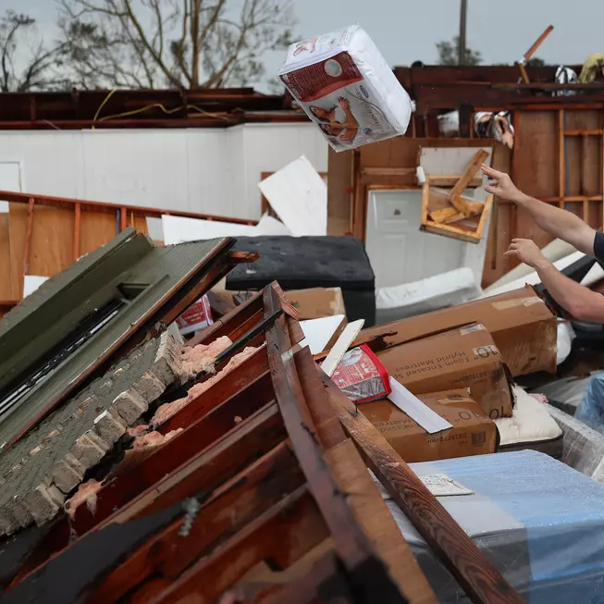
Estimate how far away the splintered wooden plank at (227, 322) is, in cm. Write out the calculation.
Opposite edges: (188, 344), (261, 291)
Physical size: about 33.3 cm
Size in pixels = sqrt((261 - 188)^2 + (344 - 291)^2) = 90 px
Focal length: about 720 px
Depth = focal length * physical size / size in pixels = 720 * 33.3 / 90 = 266.4 cm
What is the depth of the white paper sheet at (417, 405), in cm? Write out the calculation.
Opposite edges: (388, 378), (450, 428)
Physical size: about 30.6 cm
Size in pixels = sqrt((450 - 388)^2 + (428 - 378)^2) = 80 px
Depth = focal length * physical size / size in pixels = 720 * 30.6 / 80 = 275.4 cm
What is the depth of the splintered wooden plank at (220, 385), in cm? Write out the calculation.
Opposite edges: (154, 425), (265, 349)
Physical size: about 31.0 cm
Size in pixels = sqrt((265 - 154)^2 + (425 - 349)^2) = 135 px
Depth = focal length * physical size / size in pixels = 720 * 31.0 / 135 = 165.3 cm
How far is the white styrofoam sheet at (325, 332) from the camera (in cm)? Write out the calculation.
Opposite edges: (301, 328), (346, 321)
Physical size: about 21.3 cm
Size in pixels = sqrt((346 - 301)^2 + (328 - 321)^2) = 46 px
Depth = focal length * physical size / size in pixels = 720 * 21.3 / 46 = 333.4 cm
